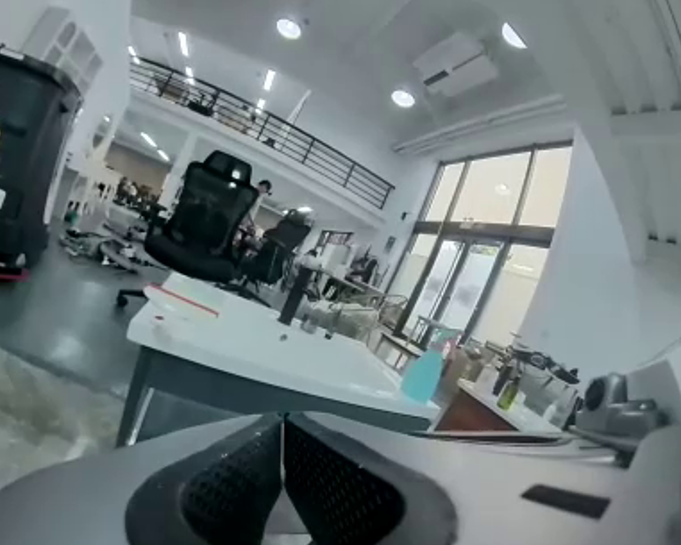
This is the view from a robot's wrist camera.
### What is the direct line distance between the spot at pixel (208,115) and the spot at pixel (133,420)?
A. 6760 mm B. 4175 mm
A

### Of the spot at pixel (208,115) and the spot at pixel (133,420), which is a longer way from the camera?
A. the spot at pixel (133,420) B. the spot at pixel (208,115)
B

### Which is more close to camera, the spot at pixel (270,352) or the spot at pixel (63,286)?
A. the spot at pixel (63,286) B. the spot at pixel (270,352)
B

### need distance the spot at pixel (63,286) to the spot at pixel (479,402)
A. 2190 mm B. 4150 mm
A

### What's the range from the camera to the spot at pixel (131,263)?
A. 1135 mm B. 1730 mm
B

### Which is farther away in this picture, the spot at pixel (109,97) or the spot at pixel (479,402)?
A. the spot at pixel (479,402) B. the spot at pixel (109,97)
B

### So how far is the spot at pixel (109,97) from the spot at pixel (131,263)?
A. 1886 mm B. 2848 mm
B

